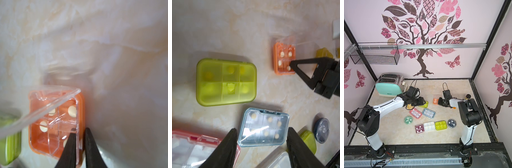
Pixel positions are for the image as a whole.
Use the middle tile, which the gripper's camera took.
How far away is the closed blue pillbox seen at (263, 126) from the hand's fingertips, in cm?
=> The fingertips are 10.5 cm from the closed blue pillbox seen at (263, 126).
